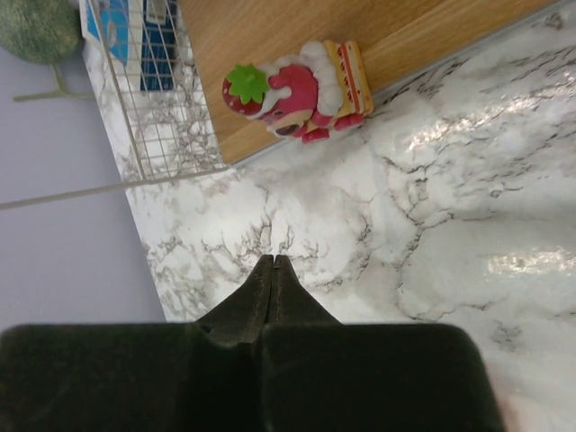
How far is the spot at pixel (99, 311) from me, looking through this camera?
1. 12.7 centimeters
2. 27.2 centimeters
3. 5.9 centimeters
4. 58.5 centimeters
4. 58.5 centimeters
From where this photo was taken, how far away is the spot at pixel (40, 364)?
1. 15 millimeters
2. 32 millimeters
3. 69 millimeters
2. 32 millimeters
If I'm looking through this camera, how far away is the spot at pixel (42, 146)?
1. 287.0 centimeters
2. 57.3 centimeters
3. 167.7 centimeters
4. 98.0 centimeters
2. 57.3 centimeters
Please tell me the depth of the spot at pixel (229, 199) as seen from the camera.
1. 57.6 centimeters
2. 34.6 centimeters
2. 34.6 centimeters
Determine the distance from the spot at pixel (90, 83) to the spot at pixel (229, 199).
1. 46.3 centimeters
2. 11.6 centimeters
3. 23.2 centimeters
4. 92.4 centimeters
1. 46.3 centimeters
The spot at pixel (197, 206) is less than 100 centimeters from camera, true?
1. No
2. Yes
2. Yes
